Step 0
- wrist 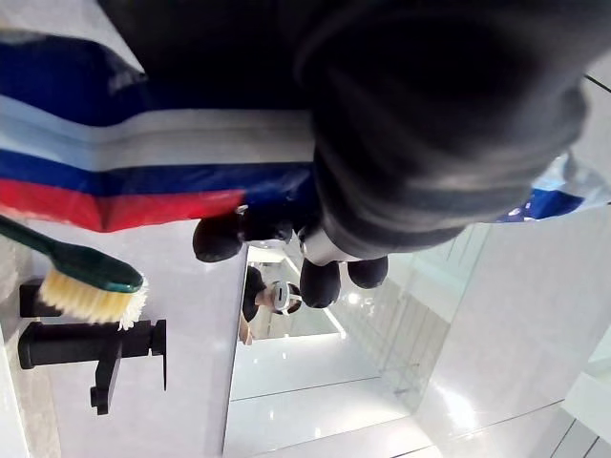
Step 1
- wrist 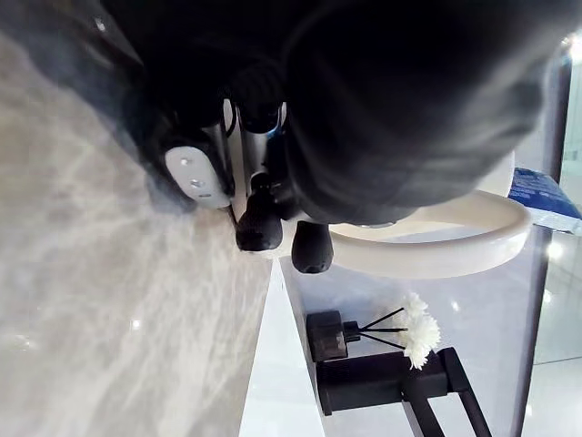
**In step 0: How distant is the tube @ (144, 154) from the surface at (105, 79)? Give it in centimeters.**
Between the surface at (105, 79) and the tube @ (144, 154), the distance is 1.6 cm.

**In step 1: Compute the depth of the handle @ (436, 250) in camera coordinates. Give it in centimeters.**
The estimated depth of the handle @ (436, 250) from the camera is 13.0 cm.

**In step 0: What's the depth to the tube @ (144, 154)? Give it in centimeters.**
The tube @ (144, 154) has a depth from the camera of 6.8 cm.

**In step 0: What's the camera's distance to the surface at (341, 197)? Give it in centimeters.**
Seen from the camera, the surface at (341, 197) lies at a depth of 7.2 cm.

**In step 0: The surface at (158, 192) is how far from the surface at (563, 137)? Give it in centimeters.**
The estimated distance from the surface at (158, 192) to the surface at (563, 137) is 8.7 cm.

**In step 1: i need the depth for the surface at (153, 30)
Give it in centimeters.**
Measured from the camera, the surface at (153, 30) is 6.2 cm away.

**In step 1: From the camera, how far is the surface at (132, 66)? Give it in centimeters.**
The surface at (132, 66) lies at roughly 8.2 cm from the camera.

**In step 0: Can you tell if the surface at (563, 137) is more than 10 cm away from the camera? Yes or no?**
No

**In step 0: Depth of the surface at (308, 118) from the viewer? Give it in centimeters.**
The surface at (308, 118) lies at roughly 6.8 cm from the camera.

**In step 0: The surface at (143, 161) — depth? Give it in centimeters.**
The scene depth at the surface at (143, 161) is 6.8 cm.

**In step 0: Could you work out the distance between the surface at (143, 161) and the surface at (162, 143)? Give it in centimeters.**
The surface at (143, 161) and the surface at (162, 143) sit about 0.6 cm from each other.

